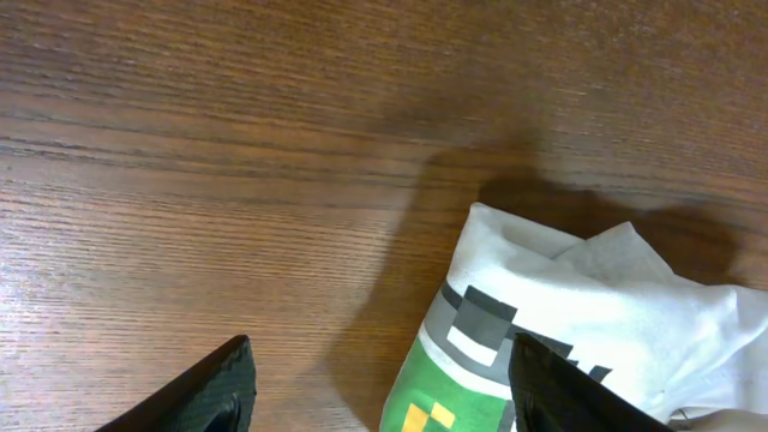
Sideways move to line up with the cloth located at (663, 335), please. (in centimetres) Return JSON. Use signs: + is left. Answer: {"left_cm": -11.2}
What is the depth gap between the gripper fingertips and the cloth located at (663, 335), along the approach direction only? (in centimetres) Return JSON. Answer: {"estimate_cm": 4.8}
